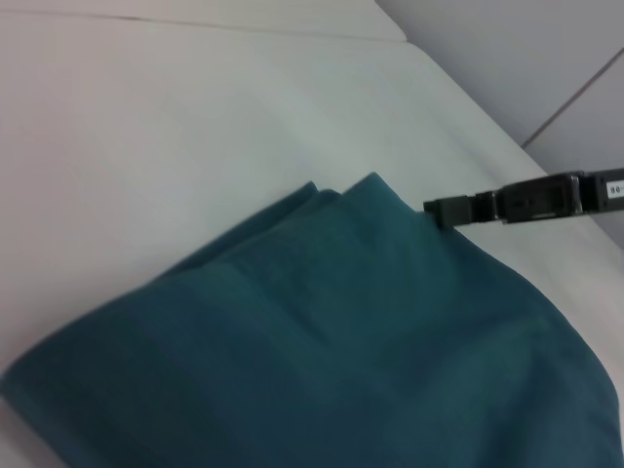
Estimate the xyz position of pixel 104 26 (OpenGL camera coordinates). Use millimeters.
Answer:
(-132, 139, -395)

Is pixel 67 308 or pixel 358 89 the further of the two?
pixel 358 89

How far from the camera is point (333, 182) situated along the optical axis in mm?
429

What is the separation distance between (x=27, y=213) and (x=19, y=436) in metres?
0.103

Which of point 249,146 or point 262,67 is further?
point 262,67

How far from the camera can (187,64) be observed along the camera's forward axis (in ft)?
1.384

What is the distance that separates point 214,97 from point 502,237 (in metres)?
0.282

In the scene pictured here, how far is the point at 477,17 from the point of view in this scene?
29.73 inches

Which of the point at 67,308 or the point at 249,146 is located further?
the point at 249,146

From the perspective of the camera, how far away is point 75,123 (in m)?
0.318

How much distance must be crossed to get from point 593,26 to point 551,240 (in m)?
0.278

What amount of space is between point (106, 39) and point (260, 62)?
0.139 meters

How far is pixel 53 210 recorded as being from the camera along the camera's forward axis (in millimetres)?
272

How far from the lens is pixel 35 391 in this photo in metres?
0.209

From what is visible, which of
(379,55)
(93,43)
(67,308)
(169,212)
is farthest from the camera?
(379,55)

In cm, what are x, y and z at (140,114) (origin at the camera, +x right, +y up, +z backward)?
(-9.8, 7.3, -35.4)

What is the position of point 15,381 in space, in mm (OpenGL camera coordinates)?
(-101, -50, -208)

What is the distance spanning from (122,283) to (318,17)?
463mm

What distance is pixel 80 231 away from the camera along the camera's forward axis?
0.891ft

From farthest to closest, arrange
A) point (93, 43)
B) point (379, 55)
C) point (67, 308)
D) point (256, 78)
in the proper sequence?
1. point (379, 55)
2. point (256, 78)
3. point (93, 43)
4. point (67, 308)

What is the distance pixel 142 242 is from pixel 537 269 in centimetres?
36.9

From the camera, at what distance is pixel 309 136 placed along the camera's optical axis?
1.487 feet

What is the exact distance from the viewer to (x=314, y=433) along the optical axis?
24.9 centimetres
